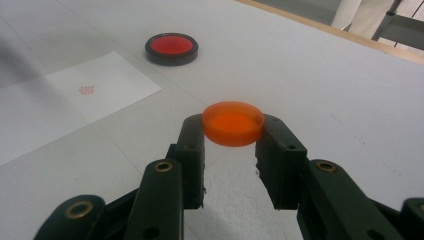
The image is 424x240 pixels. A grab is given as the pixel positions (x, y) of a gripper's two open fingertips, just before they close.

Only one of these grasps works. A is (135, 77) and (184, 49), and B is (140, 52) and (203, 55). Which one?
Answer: B

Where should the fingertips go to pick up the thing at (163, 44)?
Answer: [[137, 52], [205, 50]]

